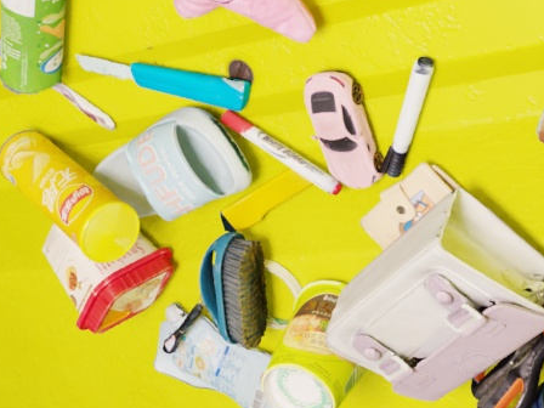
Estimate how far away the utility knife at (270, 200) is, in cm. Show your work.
Opposite edges: (225, 227), (299, 176)
True size parallel to the image plane ≈ 9.4 cm
Size in the image = √((299 - 225)² + (227 - 176)²) = 90 px
Focal length ≈ 1110 px
Depth = focal length × true size / size in the image = 1110 × 9.4 / 90 = 115.9 cm
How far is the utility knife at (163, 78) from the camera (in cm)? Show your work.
Opposite edges: (81, 67), (249, 95)
True size parallel to the image plane ≈ 17.7 cm
Size in the image = √((249 - 81)² + (95 - 67)²) = 170 px
Depth = focal length × true size / size in the image = 1110 × 17.7 / 170 = 115.6 cm
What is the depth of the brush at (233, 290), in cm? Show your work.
Opposite edges: (230, 232), (238, 344)
True size parallel to the image plane ≈ 12.2 cm
Size in the image = √((238 - 230)² + (344 - 232)²) = 112 px
Depth = focal length × true size / size in the image = 1110 × 12.2 / 112 = 120.9 cm
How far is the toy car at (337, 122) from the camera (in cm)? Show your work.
Opposite edges: (326, 71), (358, 188)
True size parallel to the image plane ≈ 11.4 cm
Size in the image = √((358 - 326)² + (188 - 71)²) = 121 px
Depth = focal length × true size / size in the image = 1110 × 11.4 / 121 = 104.6 cm
